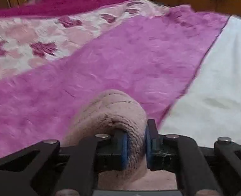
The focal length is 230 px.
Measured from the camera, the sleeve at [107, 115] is 12.1 cm away.
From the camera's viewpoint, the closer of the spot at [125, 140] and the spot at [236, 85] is the spot at [125, 140].
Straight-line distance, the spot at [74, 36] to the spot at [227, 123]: 59.7 cm.
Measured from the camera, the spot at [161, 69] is 59.7 cm away.
